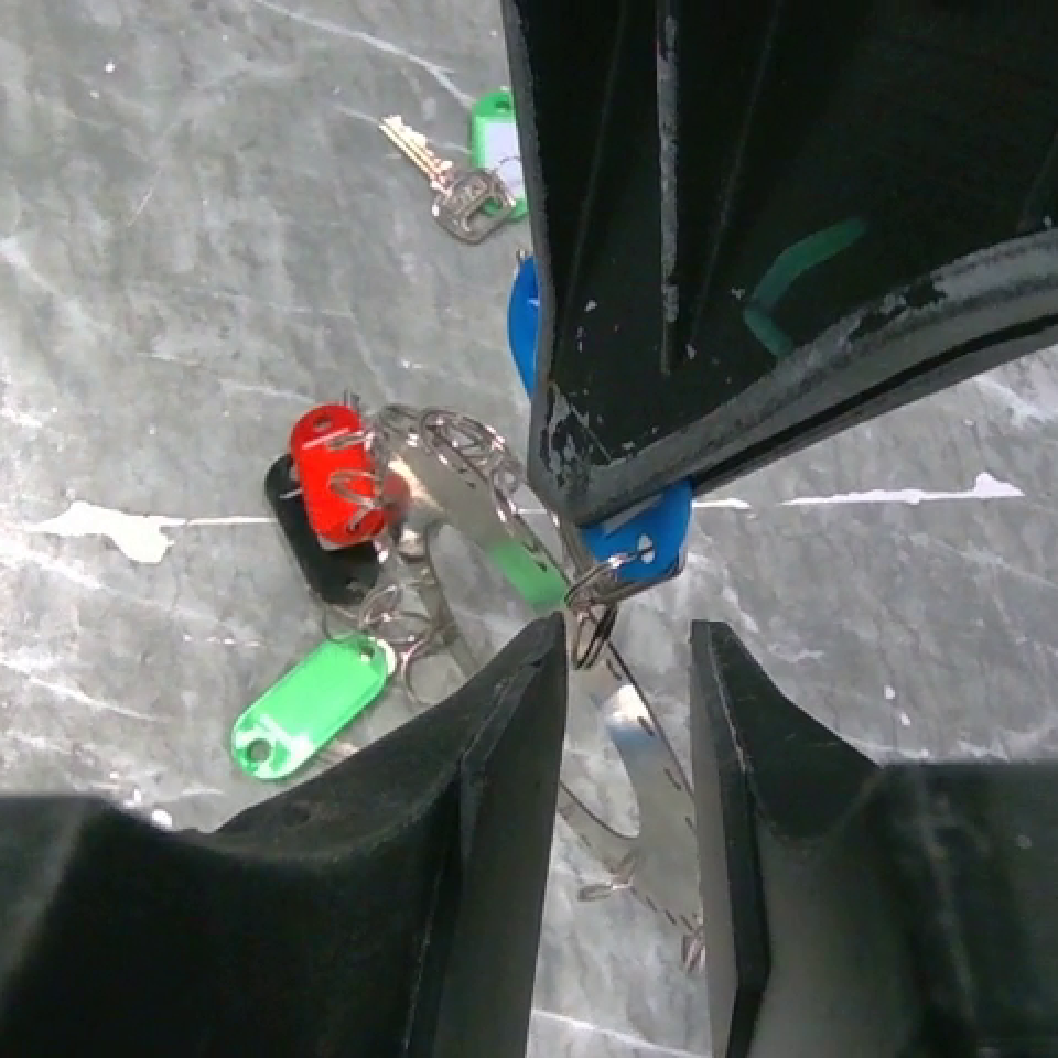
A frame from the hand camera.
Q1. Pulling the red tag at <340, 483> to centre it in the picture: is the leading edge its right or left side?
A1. Right

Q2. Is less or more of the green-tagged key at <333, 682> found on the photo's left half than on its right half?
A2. More

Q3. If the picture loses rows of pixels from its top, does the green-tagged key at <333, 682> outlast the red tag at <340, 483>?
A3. Yes

